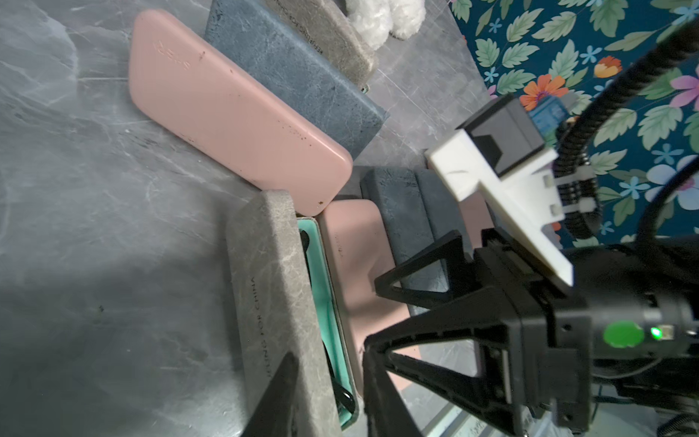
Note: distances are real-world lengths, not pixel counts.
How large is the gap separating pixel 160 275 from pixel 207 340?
5.4 cm

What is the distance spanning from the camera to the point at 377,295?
8.84 inches

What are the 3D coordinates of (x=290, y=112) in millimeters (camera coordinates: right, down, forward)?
(-42, -69, 173)

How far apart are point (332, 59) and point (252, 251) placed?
199 millimetres

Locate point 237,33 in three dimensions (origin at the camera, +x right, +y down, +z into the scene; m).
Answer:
(-0.091, -0.140, 0.198)

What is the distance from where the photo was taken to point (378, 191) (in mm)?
266

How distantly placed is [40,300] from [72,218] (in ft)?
0.159

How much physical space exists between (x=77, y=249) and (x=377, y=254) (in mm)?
219

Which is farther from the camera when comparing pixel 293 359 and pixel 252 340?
pixel 252 340

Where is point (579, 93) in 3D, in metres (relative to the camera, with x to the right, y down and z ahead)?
(0.490, -0.251, 0.568)

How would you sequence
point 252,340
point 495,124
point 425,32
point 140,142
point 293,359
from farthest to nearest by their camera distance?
point 425,32
point 140,142
point 252,340
point 495,124
point 293,359

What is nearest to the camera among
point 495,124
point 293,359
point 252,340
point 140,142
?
point 293,359

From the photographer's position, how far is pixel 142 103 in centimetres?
17.6

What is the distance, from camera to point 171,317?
0.165m

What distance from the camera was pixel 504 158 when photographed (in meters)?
0.131

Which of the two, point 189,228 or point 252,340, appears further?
point 189,228

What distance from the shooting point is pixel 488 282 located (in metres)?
0.139

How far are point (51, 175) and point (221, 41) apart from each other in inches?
5.93

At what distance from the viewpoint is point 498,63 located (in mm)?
649

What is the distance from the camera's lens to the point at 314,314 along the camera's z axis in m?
0.137

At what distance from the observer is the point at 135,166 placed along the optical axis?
0.591ft

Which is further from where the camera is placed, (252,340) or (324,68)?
(324,68)

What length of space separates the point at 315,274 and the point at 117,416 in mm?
145
